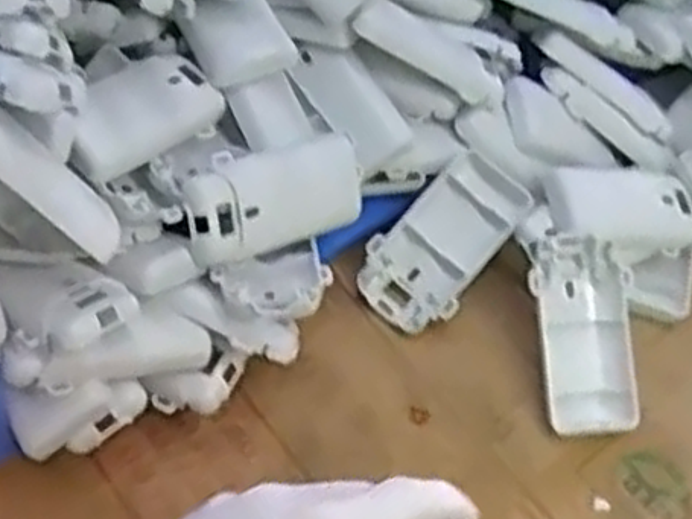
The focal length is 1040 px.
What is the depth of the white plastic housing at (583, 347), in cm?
51.5
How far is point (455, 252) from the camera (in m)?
0.533
